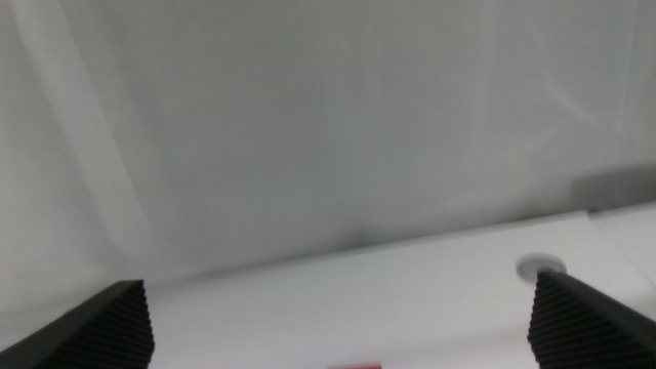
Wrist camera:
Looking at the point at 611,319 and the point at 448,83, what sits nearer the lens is the point at 611,319.
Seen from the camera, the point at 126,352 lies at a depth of 4 in.
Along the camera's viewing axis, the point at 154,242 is 26 in out.
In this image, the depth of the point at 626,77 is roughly 24 in.
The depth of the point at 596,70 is 23 in.
